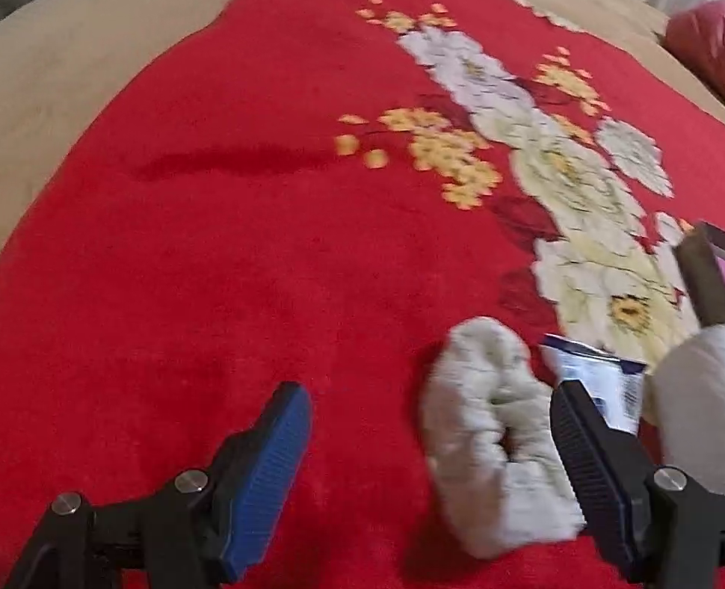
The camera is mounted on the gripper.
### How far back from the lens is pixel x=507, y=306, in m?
0.252 m

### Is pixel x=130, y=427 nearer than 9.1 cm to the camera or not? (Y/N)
N

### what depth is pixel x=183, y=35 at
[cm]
31.4 cm

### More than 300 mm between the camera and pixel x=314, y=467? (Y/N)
N

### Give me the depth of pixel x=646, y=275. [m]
0.306 m

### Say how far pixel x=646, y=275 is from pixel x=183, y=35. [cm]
42.0 cm

